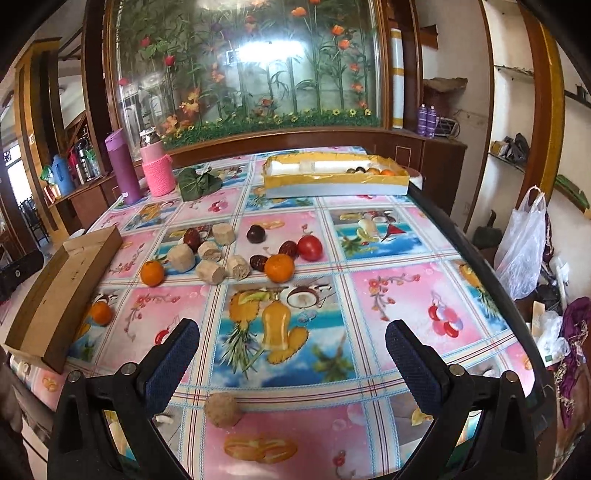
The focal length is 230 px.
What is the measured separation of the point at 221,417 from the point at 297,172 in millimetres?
521

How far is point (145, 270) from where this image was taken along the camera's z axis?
25.3cm

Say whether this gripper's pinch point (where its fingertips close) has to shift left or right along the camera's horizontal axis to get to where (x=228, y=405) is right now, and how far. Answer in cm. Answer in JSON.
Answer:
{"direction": "left", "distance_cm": 4.8}

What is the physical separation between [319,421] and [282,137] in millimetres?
1369

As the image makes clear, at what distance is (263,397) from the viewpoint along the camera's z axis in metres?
0.15

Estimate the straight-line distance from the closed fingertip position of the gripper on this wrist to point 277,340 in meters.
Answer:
0.08

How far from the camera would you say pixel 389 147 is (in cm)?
127.8

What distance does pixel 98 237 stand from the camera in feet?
1.12

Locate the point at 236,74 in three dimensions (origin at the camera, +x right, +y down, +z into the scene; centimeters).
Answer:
(-34.2, -110.0, 103.2)

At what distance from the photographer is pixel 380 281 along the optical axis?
24.7 cm

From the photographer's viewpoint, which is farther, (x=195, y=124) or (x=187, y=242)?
(x=195, y=124)

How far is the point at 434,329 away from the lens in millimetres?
185

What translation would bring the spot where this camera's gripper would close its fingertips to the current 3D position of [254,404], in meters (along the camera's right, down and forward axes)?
(-0.031, 0.082, 0.021)

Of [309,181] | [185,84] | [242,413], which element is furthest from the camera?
[185,84]

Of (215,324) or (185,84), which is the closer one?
(215,324)

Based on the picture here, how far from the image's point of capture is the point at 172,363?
0.07 meters

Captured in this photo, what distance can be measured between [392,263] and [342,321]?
11.1cm

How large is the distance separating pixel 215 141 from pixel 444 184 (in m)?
1.56

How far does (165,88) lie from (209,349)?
1.59 meters

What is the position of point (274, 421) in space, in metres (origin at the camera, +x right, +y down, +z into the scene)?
(-0.014, 0.126, 0.138)

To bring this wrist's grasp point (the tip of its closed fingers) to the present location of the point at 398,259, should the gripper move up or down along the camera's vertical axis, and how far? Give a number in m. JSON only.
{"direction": "up", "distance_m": 0.030}

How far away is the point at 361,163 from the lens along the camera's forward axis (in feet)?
1.78

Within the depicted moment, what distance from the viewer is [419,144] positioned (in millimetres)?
1158

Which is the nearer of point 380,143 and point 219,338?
point 219,338

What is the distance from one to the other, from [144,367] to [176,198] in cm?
52.2

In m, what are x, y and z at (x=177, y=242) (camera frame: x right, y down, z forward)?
(-0.190, -0.021, 0.342)

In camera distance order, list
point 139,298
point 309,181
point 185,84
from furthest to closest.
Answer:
point 185,84
point 309,181
point 139,298
